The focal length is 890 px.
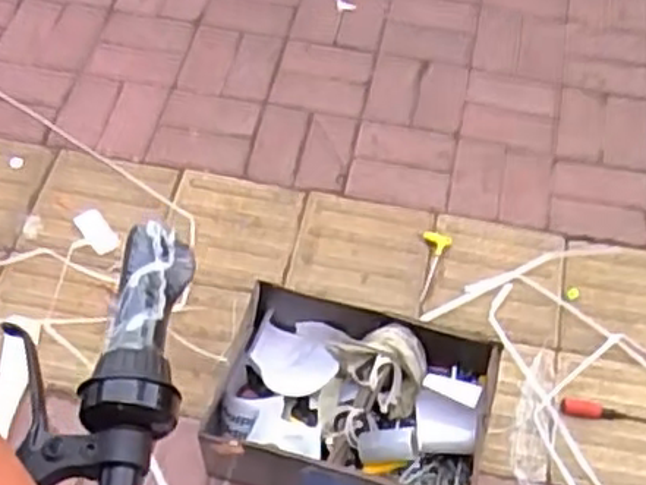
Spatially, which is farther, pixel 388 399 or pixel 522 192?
pixel 522 192

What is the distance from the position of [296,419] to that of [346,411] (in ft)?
0.41

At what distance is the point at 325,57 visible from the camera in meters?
1.93

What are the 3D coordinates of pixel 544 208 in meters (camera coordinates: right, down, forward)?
(0.440, -0.066, 1.742)

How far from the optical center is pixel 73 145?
5.808ft

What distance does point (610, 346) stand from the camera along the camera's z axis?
5.082 feet

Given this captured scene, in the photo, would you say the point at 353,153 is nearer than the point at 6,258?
No

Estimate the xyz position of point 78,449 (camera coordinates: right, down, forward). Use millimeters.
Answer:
(-133, 114, 493)

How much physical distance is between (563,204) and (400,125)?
372 mm

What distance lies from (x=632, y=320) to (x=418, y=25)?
0.86m

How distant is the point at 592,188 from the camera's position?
1774 millimetres

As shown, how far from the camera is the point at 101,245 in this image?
1.63 metres

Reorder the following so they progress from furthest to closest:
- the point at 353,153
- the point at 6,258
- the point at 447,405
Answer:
the point at 353,153 → the point at 6,258 → the point at 447,405

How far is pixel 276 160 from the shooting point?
1852mm

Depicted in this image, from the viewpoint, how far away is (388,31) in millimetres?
1996

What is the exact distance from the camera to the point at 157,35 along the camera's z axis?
1966mm

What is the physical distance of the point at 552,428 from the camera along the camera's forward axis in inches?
57.18

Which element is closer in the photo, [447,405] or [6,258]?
[447,405]

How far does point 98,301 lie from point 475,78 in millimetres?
918

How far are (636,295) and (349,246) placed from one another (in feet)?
1.79

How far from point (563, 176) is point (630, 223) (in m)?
0.17

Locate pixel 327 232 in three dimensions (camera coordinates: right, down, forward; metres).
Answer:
(0.011, -0.018, 1.677)

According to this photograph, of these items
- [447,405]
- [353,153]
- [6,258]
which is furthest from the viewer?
[353,153]
